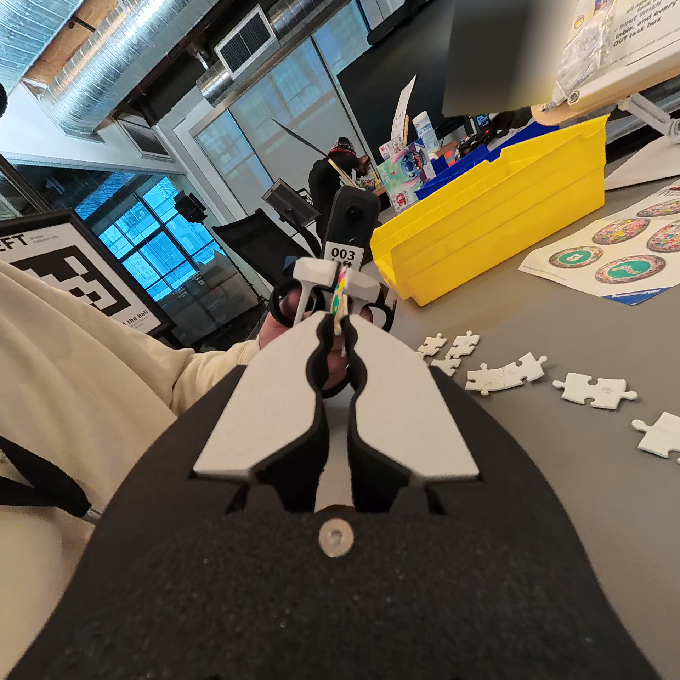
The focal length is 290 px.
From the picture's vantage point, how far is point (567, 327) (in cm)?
24.8

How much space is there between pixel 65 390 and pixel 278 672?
1.077 ft

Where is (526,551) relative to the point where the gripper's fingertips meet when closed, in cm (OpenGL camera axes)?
(3.4, -4.8, 9.2)

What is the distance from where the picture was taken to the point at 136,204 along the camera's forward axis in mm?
4353

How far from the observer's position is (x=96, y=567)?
0.158ft

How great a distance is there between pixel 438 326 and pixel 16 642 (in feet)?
1.341

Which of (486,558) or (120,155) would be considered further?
(120,155)

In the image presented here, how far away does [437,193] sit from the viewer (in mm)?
533

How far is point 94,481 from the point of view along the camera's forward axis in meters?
0.242

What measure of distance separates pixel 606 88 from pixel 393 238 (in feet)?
1.042

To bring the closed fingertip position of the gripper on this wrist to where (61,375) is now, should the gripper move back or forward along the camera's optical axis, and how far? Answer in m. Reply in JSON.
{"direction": "forward", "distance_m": 0.120}

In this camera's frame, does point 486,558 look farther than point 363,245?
No

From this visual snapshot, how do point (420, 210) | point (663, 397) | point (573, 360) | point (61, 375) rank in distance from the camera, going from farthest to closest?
point (420, 210), point (61, 375), point (573, 360), point (663, 397)

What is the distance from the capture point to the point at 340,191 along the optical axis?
26.6 cm

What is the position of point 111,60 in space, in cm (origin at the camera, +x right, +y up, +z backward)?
(-194.5, 237.9, -243.1)

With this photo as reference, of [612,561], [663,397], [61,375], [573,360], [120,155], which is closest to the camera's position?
[612,561]

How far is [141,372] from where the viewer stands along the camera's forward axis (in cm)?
36.7

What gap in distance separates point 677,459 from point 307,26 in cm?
529.5

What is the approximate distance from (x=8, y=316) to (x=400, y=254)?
1.346 ft

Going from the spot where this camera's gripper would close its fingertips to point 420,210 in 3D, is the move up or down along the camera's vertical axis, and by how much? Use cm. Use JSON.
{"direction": "up", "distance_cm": 23.5}

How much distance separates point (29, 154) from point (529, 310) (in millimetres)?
3633

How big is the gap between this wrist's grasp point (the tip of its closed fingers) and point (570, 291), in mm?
269

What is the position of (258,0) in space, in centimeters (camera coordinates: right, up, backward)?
(-92.5, 384.6, -323.3)

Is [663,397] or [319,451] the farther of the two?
[663,397]

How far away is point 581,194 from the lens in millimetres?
361

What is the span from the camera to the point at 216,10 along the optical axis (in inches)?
122.59

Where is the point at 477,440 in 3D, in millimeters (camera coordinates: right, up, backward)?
(34, -25, -71)
